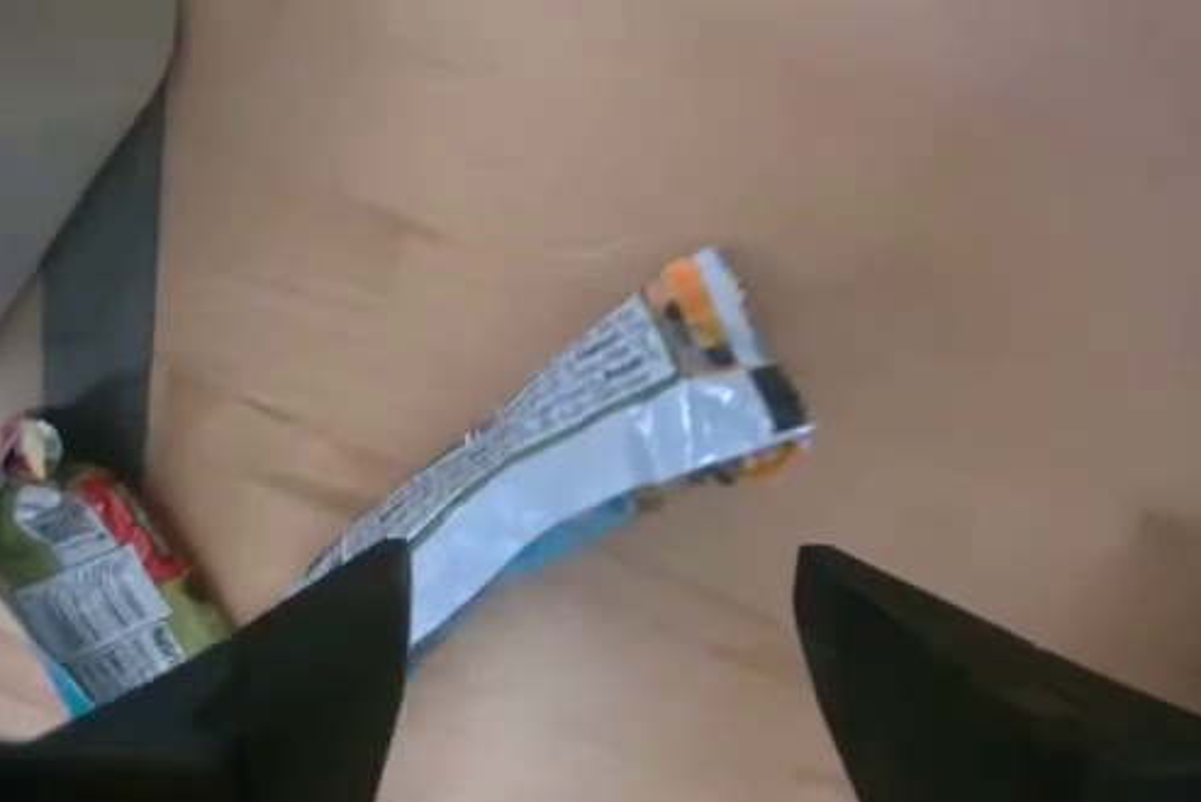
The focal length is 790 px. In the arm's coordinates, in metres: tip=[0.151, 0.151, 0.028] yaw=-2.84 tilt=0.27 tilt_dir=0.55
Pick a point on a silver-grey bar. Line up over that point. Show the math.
Silver-grey bar: at (568, 464)
Going straight down, the gripper lands at: (640, 498)
Offset right in the image: about -0.011 m
Offset up in the image: about 0.004 m
Image right, in the arm's axes = (cos(yaw), sin(yaw)) = (cos(-2.84), sin(-2.84)) = (-0.955, -0.297)
Image up, in the arm's axes = (-sin(yaw), cos(yaw)) = (0.297, -0.955)
Move = offset right * image right + offset up * image up = -0.011 * (-0.955, -0.297) + 0.004 * (0.297, -0.955) = (0.012, -0.001) m
Target = tip + move = (0.151, 0.151) + (0.012, -0.001) = (0.163, 0.150) m
Distance to move = sqrt(0.012^2 + (-0.001)^2) = 0.012 m
Lined up before moving (within 0.02 m)? 0.012 < 0.02, so yes
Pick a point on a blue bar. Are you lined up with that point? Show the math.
Blue bar: at (84, 586)
Going straight down, the gripper lands at: (640, 498)
Offset right in the image: about -0.112 m
Offset up in the image: about -0.034 m
Image right, in the arm's axes = (cos(yaw), sin(yaw)) = (cos(-2.84), sin(-2.84)) = (-0.955, -0.297)
Image up, in the arm's axes = (-sin(yaw), cos(yaw)) = (0.297, -0.955)
Move = offset right * image right + offset up * image up = -0.112 * (-0.955, -0.297) + (-0.034) * (0.297, -0.955) = (0.097, 0.066) m
Target = tip + move = (0.151, 0.151) + (0.097, 0.066) = (0.248, 0.217) m
Distance to move = sqrt(0.097^2 + 0.066^2) = 0.117 m
Lined up (within 0.02 m)? 0.117 >= 0.02, so no
